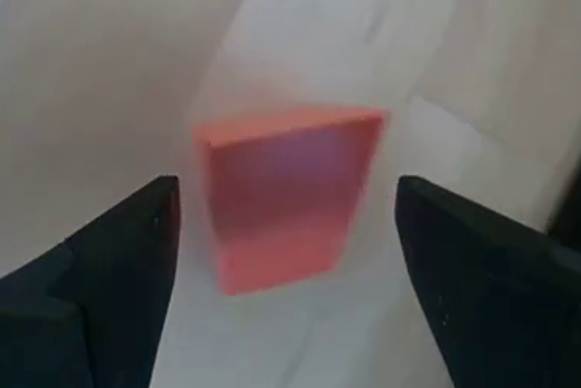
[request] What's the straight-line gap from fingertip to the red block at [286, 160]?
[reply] Approximately 0.4 in
